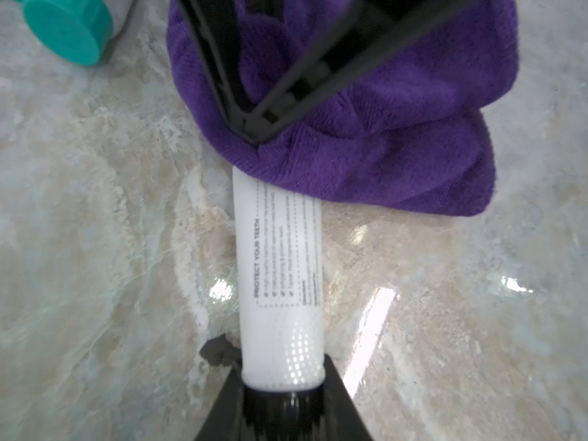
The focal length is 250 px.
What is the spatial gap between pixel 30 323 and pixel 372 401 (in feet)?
0.453

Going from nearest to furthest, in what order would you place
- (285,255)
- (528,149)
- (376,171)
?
(285,255) < (376,171) < (528,149)

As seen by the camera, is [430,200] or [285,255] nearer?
[285,255]

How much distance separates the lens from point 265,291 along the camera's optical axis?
0.083 meters

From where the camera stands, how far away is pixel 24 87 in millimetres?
114

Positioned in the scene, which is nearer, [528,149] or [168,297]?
[168,297]

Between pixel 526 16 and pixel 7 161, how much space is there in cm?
30.9

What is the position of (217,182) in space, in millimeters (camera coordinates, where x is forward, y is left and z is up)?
(114, 36, 16)

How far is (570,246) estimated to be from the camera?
0.132 meters

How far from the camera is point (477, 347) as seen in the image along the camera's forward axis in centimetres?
11.3

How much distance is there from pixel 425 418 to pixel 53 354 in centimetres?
14.9

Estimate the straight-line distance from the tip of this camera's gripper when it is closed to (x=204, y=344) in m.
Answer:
0.033

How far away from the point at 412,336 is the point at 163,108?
0.154 m

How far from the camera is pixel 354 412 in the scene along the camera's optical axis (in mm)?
67

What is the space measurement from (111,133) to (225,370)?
11.3 centimetres

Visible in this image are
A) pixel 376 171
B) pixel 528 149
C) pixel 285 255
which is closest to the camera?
pixel 285 255

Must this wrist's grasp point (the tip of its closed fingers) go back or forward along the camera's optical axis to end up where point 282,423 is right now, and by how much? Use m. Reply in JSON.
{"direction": "back", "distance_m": 0.026}

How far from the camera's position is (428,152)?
0.359ft

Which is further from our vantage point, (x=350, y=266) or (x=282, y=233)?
(x=350, y=266)

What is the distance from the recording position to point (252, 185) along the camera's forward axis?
97mm

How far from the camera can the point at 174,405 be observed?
3.60 inches

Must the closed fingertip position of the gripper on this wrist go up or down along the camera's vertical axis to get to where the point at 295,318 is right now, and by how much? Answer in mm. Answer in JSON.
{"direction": "up", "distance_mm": 21}

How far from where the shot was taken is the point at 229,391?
73 mm

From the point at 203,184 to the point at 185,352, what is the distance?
0.067 metres

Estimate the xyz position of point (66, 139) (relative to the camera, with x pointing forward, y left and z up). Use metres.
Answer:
(0.110, 0.106, 0.035)

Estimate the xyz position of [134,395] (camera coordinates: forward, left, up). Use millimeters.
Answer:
(91, 60, -62)

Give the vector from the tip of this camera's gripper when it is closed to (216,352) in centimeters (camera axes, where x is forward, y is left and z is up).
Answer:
(0.2, 2.8, 0.1)
